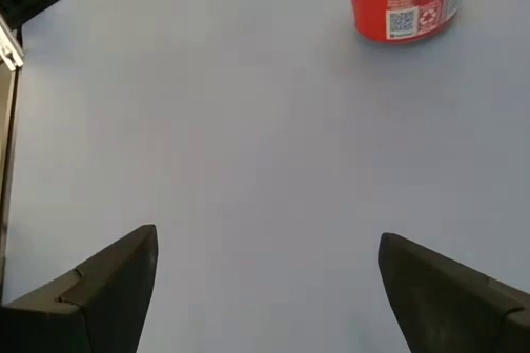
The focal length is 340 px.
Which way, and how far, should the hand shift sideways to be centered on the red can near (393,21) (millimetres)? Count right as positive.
82
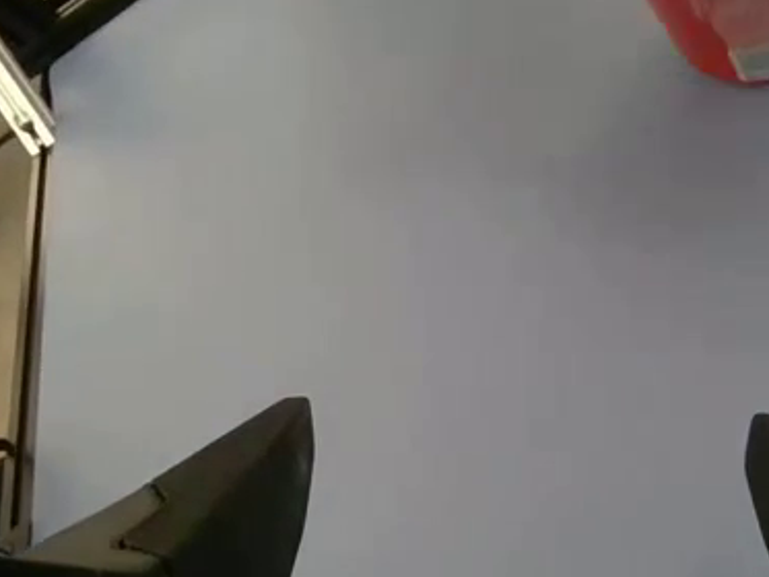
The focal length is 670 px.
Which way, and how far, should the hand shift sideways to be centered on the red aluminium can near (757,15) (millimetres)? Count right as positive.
70
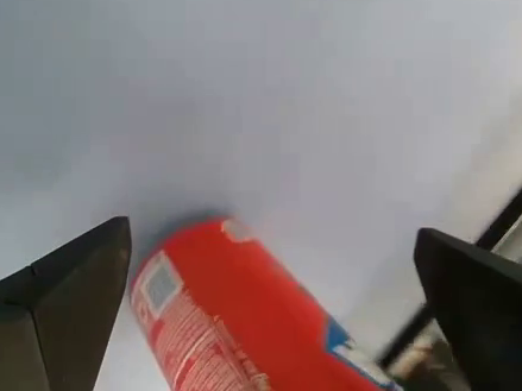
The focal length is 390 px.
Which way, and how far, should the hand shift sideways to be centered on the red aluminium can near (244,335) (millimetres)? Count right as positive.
-11
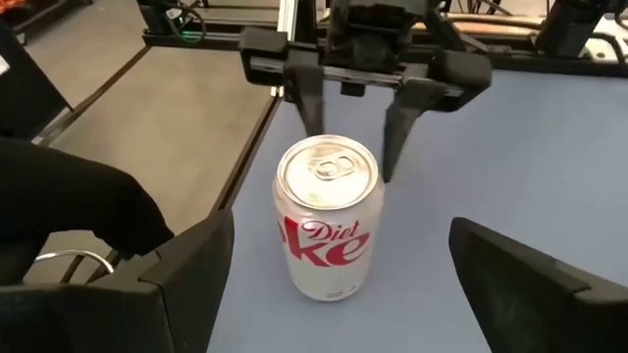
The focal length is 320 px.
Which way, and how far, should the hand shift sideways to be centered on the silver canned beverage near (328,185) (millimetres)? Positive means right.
-5
